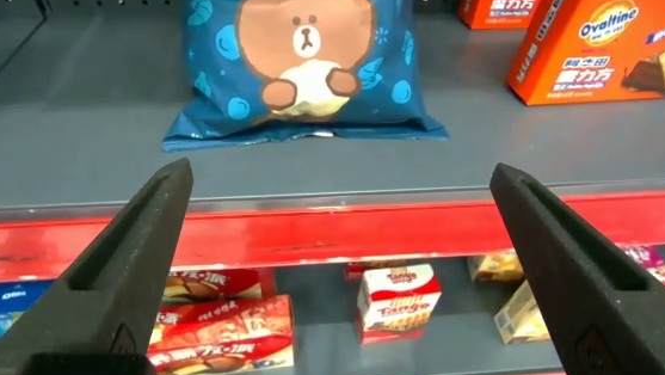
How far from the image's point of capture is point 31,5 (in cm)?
40.7

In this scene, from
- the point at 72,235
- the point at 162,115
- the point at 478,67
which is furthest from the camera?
the point at 478,67

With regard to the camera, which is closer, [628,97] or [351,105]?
[351,105]

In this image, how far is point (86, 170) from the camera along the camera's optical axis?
0.261 metres

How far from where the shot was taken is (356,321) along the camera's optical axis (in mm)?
602

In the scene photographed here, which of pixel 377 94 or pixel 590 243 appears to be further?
pixel 377 94

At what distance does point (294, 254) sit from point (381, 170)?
0.085 metres

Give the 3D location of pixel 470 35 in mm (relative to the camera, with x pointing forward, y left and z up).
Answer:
(434, -152, 169)

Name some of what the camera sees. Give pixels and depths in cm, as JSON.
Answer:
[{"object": "bear", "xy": [300, 53], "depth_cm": 24.4}]

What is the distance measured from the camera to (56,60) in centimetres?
35.8

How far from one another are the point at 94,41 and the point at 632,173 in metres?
0.487

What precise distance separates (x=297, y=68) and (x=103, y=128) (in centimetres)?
16.4

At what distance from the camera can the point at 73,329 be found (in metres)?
0.065

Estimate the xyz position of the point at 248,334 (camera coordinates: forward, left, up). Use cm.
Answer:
(49.4, 10.8, -18.8)

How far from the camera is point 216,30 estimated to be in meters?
0.238

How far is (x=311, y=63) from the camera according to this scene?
248 mm

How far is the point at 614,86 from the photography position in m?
0.333
